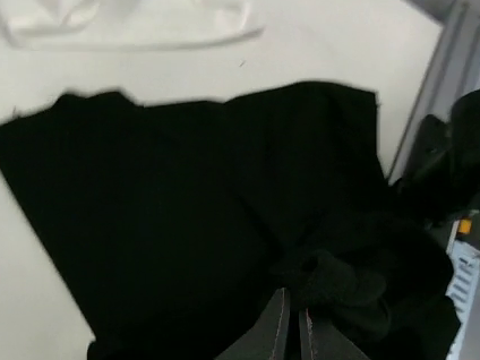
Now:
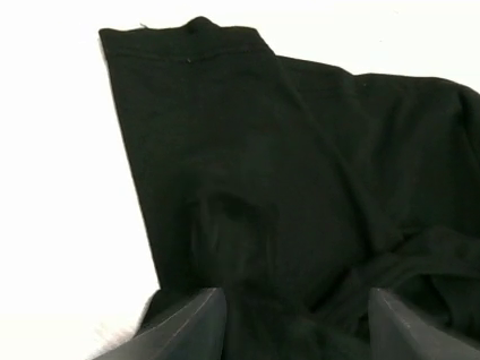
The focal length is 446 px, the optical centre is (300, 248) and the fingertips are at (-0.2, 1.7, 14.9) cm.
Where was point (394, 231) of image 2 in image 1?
[296, 226]
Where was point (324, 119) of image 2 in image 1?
[205, 149]
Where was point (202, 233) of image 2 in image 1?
[119, 279]
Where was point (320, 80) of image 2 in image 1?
[191, 117]
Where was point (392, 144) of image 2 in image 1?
[274, 151]
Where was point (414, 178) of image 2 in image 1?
[303, 175]
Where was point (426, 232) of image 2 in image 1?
[324, 220]
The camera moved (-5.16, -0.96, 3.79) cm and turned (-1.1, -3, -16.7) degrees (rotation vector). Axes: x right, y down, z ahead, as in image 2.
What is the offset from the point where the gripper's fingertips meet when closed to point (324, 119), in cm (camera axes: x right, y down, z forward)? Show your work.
Match in image 1: (205, 149)
Lens distortion: small
Corrected for the turn = (205, 149) rotated by (1.1, 3, 16.7) degrees = (262, 121)
Disparity in x = 262 - 324 = -62 px
Pixels from centre = 262 - 300 = -38 px
Depth = (focal length * move right - pixels from centre * move ahead) / disparity = (446 * (-5.16) - (-38) * 3.79) / (-62) = (-2301.36 - (-144.02)) / (-62) = -2157.34 / (-62) = 34.8 cm
Right of the camera = (x - centre x) * depth / focal length = (324 - 300) * 34.8 / 446 = 1.9 cm
Down from the camera = (y - centre y) * depth / focal length = (119 - 248) * 34.8 / 446 = -10.1 cm
Offset = (right, down, depth) - fingertips = (1.9, -10.1, 34.8) - (-0.2, 1.7, 14.9) = (2.1, -11.8, 19.9) cm
Between the fingers? no
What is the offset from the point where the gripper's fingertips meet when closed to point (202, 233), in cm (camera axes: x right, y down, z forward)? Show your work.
Match in image 1: (119, 279)
Lens distortion: small
Corrected for the turn = (119, 279) rotated by (1.1, 3, 16.7) degrees = (145, 221)
Disparity in x = 145 - 202 = -57 px
Pixels from centre = 145 - 300 = -155 px
Depth = (focal length * move right - pixels from centre * move ahead) / disparity = (446 * (-5.16) - (-155) * 3.79) / (-57) = (-2301.36 - (-587.45)) / (-57) = -1713.91 / (-57) = 30.1 cm
Right of the camera = (x - centre x) * depth / focal length = (202 - 300) * 30.1 / 446 = -6.6 cm
Down from the camera = (y - centre y) * depth / focal length = (233 - 248) * 30.1 / 446 = -1.0 cm
Offset = (right, down, depth) - fingertips = (-6.6, -1.0, 30.1) - (-0.2, 1.7, 14.9) = (-6.4, -2.7, 15.2) cm
Between the fingers? no
